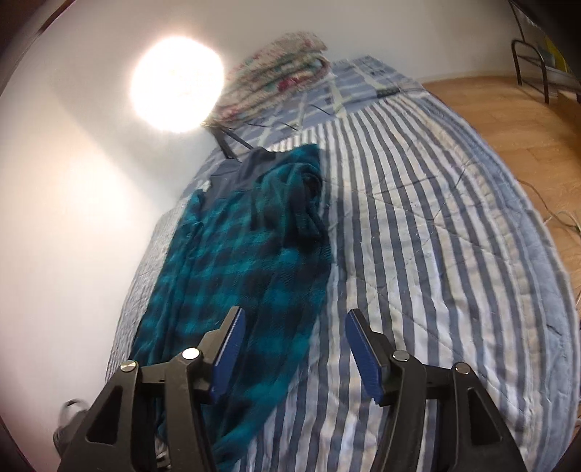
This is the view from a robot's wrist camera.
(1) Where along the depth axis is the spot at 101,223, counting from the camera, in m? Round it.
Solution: I'd estimate 0.58 m.
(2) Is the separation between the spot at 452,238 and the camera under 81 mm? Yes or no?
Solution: No
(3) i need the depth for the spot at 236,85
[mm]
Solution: Estimated at 927 mm.
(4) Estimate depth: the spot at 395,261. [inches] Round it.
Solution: The depth is 8 in.
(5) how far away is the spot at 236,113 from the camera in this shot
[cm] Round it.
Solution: Estimated at 105 cm.
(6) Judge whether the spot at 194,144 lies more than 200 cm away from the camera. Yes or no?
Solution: No
